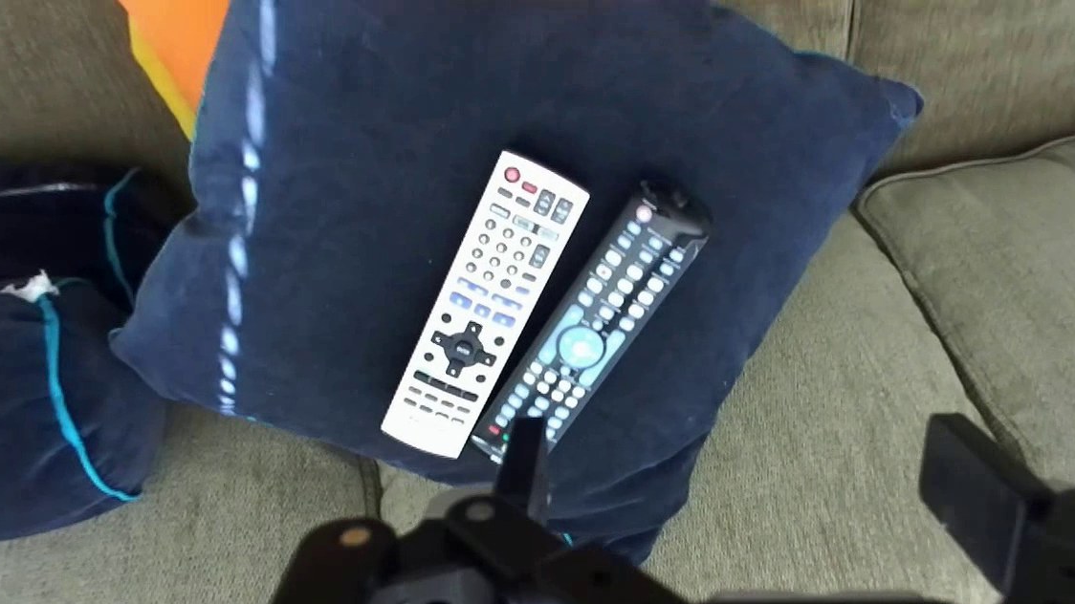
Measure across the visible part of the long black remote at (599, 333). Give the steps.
True size ≈ 4.7 cm
Edge pixels: (558, 305), (624, 350)
Size in pixels = sqrt((624 - 558)^2 + (350 - 305)^2) = 80 px
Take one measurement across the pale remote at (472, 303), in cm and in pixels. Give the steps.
True size ≈ 5.0 cm
Edge pixels: (441, 289), (522, 328)
Size in pixels = sqrt((522 - 441)^2 + (328 - 289)^2) = 90 px
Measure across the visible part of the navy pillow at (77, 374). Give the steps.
True size ≈ 16.4 cm
Edge pixels: (77, 280), (77, 521)
Size in pixels = 521 - 280 = 241 px
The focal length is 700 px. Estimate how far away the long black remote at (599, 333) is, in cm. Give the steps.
Depth = focal length * true size / size in pixels = 700 * 4.7 / 80 = 41.1 cm
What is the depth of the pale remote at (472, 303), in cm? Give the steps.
Depth = focal length * true size / size in pixels = 700 * 5.0 / 90 = 38.9 cm
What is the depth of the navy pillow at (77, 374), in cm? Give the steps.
Depth = focal length * true size / size in pixels = 700 * 16.4 / 241 = 47.6 cm
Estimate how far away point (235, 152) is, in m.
0.381
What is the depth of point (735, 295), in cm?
44.5
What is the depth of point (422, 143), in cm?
36.6
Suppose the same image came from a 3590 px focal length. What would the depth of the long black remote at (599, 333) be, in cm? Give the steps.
Depth = focal length * true size / size in pixels = 3590 * 4.7 / 80 = 210.9 cm
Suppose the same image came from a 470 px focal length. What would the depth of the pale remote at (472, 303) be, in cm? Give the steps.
Depth = focal length * true size / size in pixels = 470 * 5.0 / 90 = 26.1 cm
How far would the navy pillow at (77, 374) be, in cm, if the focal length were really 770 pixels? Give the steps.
Depth = focal length * true size / size in pixels = 770 * 16.4 / 241 = 52.4 cm
